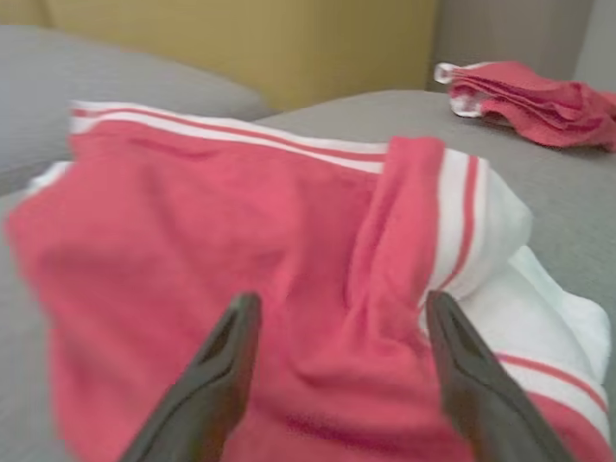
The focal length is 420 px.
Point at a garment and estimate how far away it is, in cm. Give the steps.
Position in the image: (566, 116)
Edges: (532, 141), (551, 79)
Span in pixels = √((551 - 532)² + (141 - 79)²) = 65 px
True span ≈ 5.1 cm
Distance = focal length × true span / span in pixels = 420 × 5.1 / 65 = 33.0 cm
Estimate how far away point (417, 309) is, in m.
0.12
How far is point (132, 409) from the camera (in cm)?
10.5
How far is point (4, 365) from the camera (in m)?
0.15
